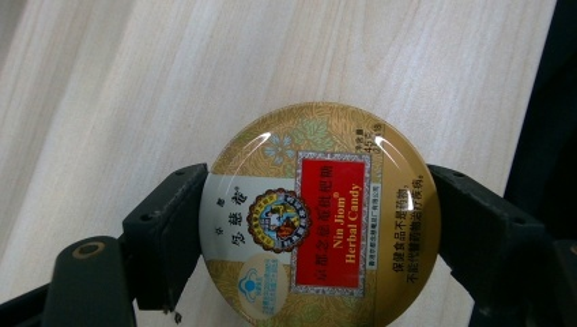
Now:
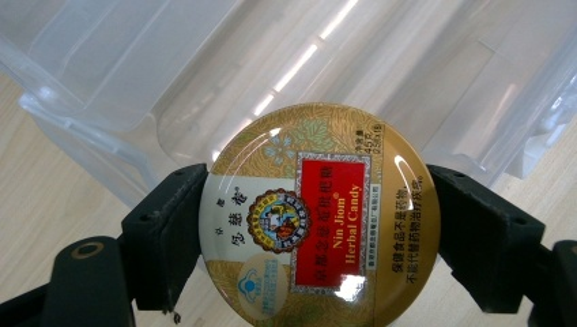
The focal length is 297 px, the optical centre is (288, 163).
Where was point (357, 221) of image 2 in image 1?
moved
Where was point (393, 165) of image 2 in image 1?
moved
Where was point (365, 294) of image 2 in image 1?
moved
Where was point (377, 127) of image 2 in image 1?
moved
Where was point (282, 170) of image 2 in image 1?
moved
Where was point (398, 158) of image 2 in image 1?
moved
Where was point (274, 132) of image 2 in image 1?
moved
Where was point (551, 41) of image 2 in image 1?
out of view
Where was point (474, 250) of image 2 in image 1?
on the gripper
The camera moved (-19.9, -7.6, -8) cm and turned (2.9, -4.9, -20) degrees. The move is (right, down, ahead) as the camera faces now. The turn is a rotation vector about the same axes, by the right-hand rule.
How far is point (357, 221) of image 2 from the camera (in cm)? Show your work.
Same point in image 1: it moved, so can't triangulate
Depth ≈ 8.0 cm
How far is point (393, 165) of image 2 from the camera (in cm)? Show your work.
Same point in image 1: it moved, so can't triangulate
Depth ≈ 8.0 cm
